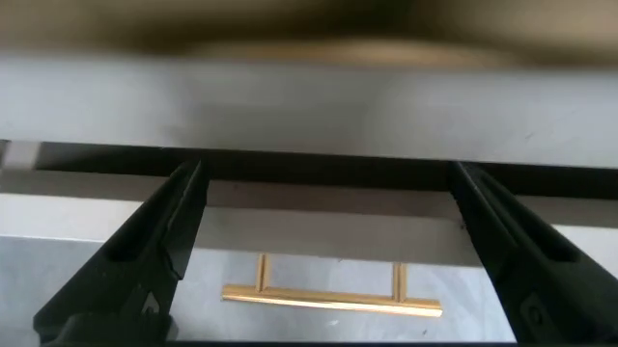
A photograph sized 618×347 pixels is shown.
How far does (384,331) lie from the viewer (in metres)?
0.584

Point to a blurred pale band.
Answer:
(309, 87)

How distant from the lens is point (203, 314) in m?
0.617

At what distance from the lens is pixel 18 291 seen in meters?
0.658

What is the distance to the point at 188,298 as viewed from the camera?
62.7cm
